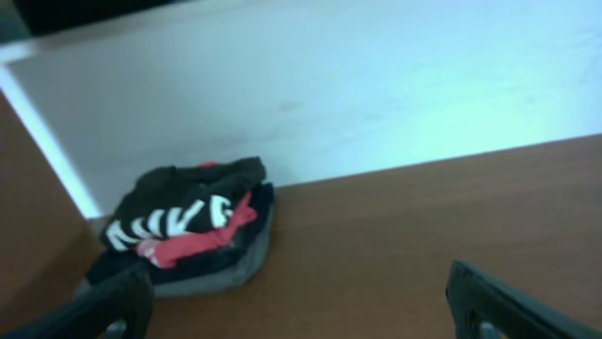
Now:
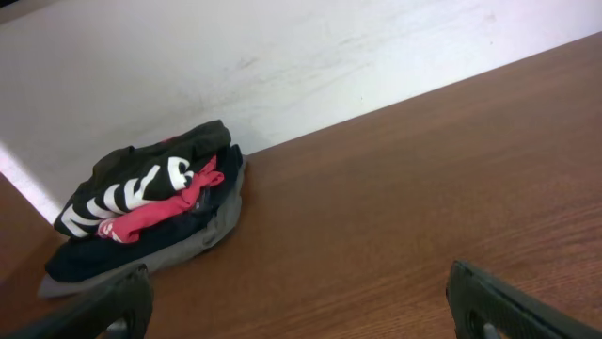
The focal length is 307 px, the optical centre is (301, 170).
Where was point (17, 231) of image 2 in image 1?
[58, 224]
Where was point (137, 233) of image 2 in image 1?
[175, 260]
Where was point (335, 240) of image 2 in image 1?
[353, 302]
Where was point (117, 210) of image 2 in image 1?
[157, 234]
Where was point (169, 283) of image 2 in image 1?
[196, 311]
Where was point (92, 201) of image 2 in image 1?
[138, 222]
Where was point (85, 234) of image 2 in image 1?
[124, 249]
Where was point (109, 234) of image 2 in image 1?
[149, 257]
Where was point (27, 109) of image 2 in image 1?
[87, 117]
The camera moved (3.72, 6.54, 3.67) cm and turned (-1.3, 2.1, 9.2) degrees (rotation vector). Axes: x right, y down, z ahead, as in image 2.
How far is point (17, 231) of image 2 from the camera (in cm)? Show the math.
Same point in image 1: (58, 224)
Lens distortion: small
Without the rotation = (58, 224) rotated by (1.3, -2.1, -9.2) degrees = (52, 258)
Disparity in x = 52 − 17 = 35 px
Pixels from centre = 52 − 301 = -249 px
Depth = (focal length × move right − pixels from centre × move ahead) ÷ disparity = (307 × 3.72 − (-249) × 3.67) ÷ 35 = (1142.04 − (-913.83)) ÷ 35 = 2055.87 ÷ 35 = 58.7 cm
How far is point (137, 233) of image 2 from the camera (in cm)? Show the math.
Same point in image 1: (175, 260)
Lens distortion: small
Without the rotation = (175, 260) rotated by (1.3, -2.1, -9.2) degrees = (178, 274)
Disparity in x = 178 − 137 = 41 px
Pixels from centre = 178 − 301 = -123 px
Depth = (focal length × move right − pixels from centre × move ahead) ÷ disparity = (307 × 3.72 − (-123) × 3.67) ÷ 41 = (1142.04 − (-451.41)) ÷ 41 = 1593.45 ÷ 41 = 38.9 cm
